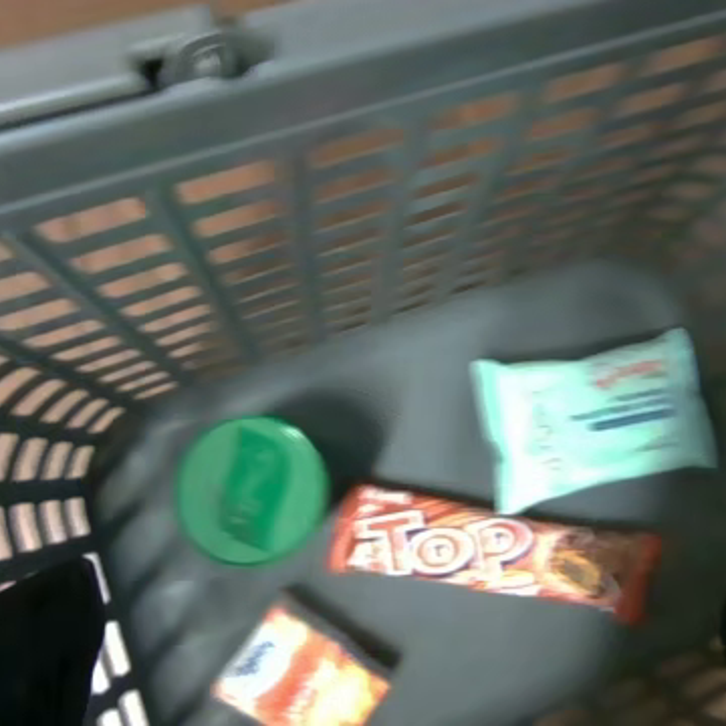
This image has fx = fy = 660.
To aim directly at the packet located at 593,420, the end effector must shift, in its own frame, down.
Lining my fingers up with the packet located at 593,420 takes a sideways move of 0.105 m right.
